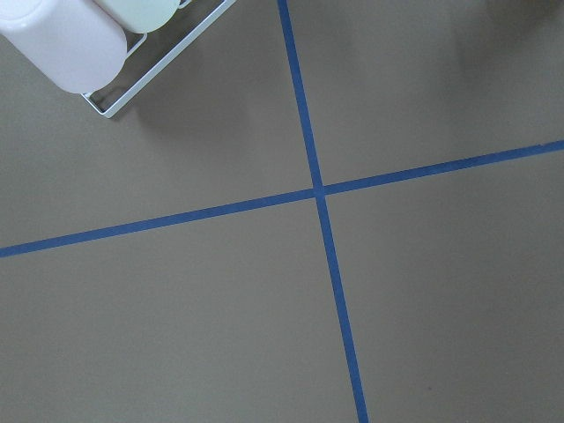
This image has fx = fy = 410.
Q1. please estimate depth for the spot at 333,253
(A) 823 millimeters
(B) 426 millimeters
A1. B

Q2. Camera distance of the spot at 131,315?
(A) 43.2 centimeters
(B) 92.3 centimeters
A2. A

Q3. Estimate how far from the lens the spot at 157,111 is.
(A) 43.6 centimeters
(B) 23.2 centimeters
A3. A

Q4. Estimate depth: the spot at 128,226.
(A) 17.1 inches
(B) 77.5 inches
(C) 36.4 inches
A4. A

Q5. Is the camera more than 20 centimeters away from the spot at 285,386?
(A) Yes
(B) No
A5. A

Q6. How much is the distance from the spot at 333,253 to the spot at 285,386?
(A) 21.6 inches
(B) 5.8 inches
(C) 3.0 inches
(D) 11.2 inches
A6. B

